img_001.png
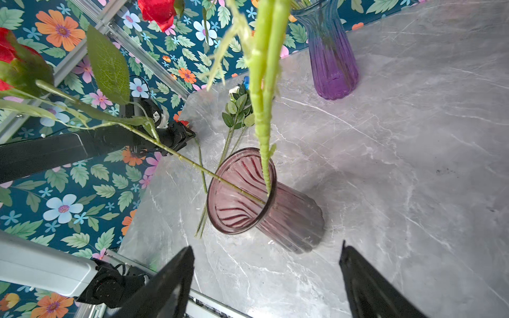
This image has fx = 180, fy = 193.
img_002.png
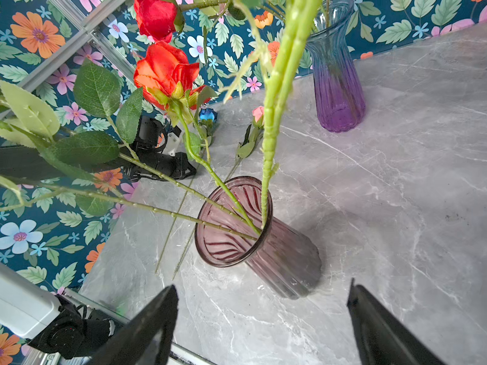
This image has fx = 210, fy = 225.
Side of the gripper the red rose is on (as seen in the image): left
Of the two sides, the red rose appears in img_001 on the left.
